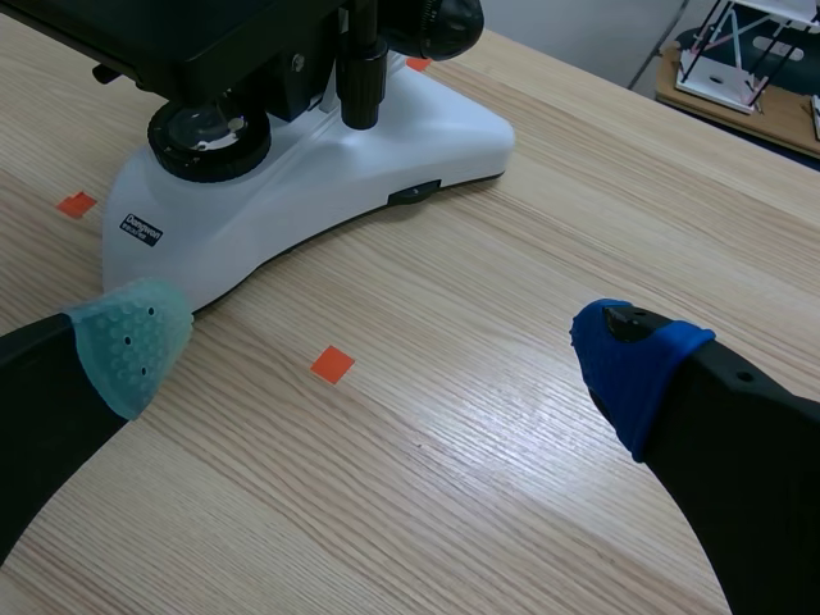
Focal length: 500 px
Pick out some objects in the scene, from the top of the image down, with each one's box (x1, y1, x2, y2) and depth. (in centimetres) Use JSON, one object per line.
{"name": "white metal stand", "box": [676, 0, 820, 114], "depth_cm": 100.2}
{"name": "white and black microscope", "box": [0, 0, 515, 310], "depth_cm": 29.8}
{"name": "orange tape square", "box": [406, 58, 432, 72], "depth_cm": 47.4}
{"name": "white metal stand", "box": [102, 62, 515, 309], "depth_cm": 30.3}
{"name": "orange tape square", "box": [56, 192, 97, 219], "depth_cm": 34.0}
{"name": "orange tape square", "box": [311, 346, 355, 384], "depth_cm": 30.5}

